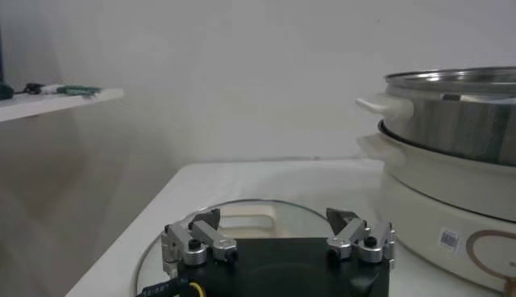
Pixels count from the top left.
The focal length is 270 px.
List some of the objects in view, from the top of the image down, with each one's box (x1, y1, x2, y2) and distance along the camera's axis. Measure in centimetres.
stainless steel steamer pot: [357, 67, 516, 166]; 24.8 cm
white electric cooker: [356, 67, 516, 296]; 27.1 cm

